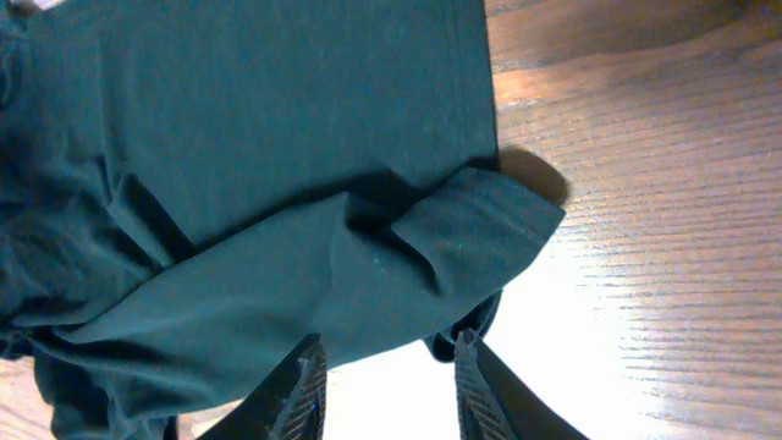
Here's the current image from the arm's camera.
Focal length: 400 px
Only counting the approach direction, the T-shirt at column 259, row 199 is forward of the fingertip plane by 17.9 cm.
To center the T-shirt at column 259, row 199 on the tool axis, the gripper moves 8.8 cm left and 3.0 cm down.
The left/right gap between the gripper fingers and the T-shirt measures 8.8 cm left.
